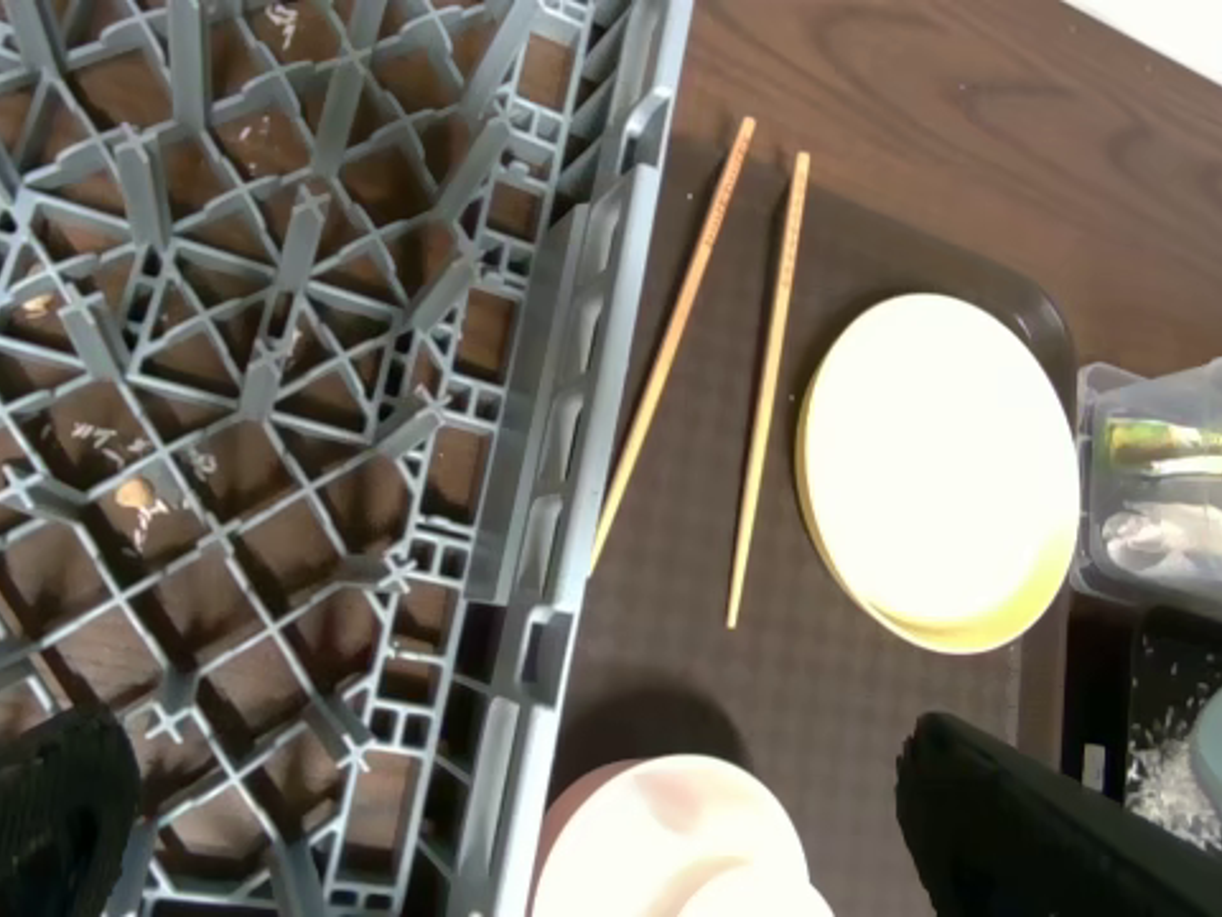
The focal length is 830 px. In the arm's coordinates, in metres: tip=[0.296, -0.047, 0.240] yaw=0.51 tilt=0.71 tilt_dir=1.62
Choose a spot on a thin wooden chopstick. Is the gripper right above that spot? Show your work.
Thin wooden chopstick: pixel (800, 166)
Going straight down, the gripper lands at: (287, 642)
Gap right in the image ≈ 0.238 m
Gap up in the image ≈ 0.235 m
Image right, in the arm's axes = (cos(yaw), sin(yaw)) = (cos(0.51), sin(0.51)) = (0.873, 0.488)
Image up, in the arm's axes = (-sin(yaw), cos(yaw)) = (-0.488, 0.873)
Move = gap right × image right + gap up × image up = 0.238 × (0.873, 0.488) + 0.235 × (-0.488, 0.873) = (0.093, 0.321) m
New position = tip + move = (0.296, -0.047) + (0.093, 0.321) = (0.389, 0.274) m
Distance to move = √(0.093² + 0.321²) = 0.334 m
Lined up (within 0.02 m)? 0.334 ≥ 0.02, so no
